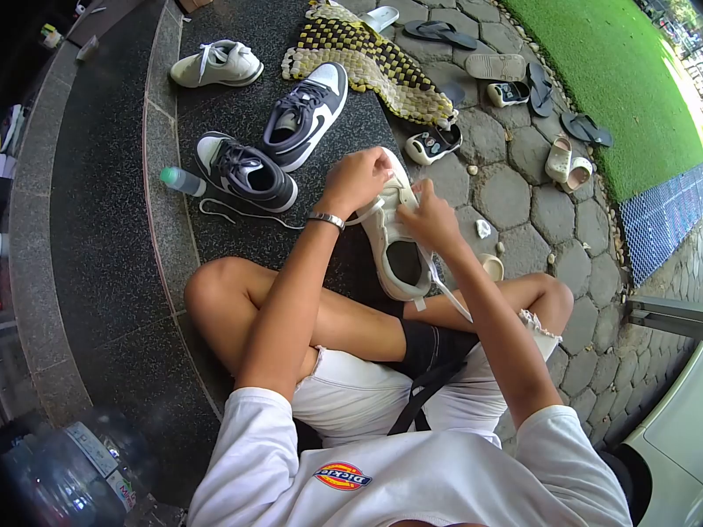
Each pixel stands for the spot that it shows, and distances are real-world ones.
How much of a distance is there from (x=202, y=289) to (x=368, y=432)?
0.352 m

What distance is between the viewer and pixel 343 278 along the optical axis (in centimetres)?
54.0

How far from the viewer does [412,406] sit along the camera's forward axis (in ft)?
1.171

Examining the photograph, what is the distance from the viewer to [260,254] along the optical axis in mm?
541

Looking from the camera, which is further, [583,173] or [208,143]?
[583,173]

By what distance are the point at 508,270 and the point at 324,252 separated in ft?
1.938

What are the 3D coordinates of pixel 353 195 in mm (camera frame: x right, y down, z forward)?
(2, -94, 368)

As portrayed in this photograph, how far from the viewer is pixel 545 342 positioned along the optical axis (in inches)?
15.38

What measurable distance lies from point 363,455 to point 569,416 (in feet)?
0.867

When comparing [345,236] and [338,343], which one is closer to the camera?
[338,343]

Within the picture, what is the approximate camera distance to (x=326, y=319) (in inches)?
15.09

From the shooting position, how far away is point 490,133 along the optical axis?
66.8cm

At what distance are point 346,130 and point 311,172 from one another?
12.3 centimetres

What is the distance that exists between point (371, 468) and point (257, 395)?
6.09 inches

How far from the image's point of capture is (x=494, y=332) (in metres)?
0.329

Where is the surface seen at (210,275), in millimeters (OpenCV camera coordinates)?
(-201, 15, 350)

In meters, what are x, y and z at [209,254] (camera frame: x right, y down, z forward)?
(-0.319, -0.021, 0.546)

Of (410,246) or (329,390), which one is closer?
(329,390)

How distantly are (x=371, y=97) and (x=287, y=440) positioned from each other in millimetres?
645

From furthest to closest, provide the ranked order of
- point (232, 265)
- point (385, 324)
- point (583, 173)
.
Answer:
point (583, 173), point (385, 324), point (232, 265)

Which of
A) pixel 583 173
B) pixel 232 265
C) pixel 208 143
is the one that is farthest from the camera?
pixel 583 173

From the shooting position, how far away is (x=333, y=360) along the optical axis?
0.387 m

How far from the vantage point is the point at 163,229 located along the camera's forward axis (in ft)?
1.433
